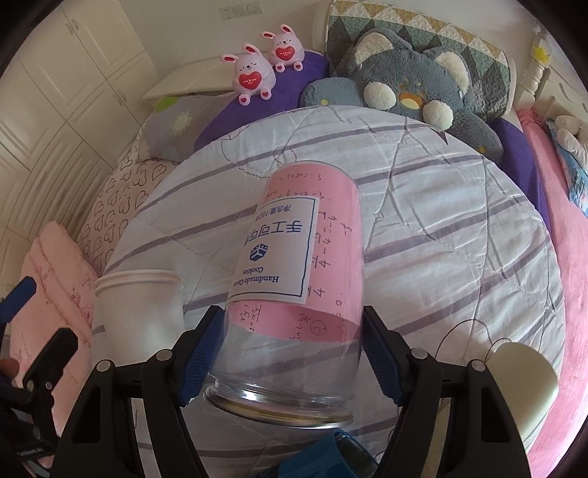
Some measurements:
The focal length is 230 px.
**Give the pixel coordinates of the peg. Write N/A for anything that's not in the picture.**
N/A

**Say which is nearer to the lens: pixel column 241, row 310 or pixel column 165, row 231.**
pixel column 241, row 310

**Which is further into the scene, pixel column 363, row 369 or pixel column 139, row 242?**
pixel column 139, row 242

**Locate the striped quilt and estimate the distance from the camera (metres). Write N/A for anything that's not in the picture.**
column 441, row 228, 0.16 meters

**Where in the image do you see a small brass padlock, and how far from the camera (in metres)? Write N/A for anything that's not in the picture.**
N/A

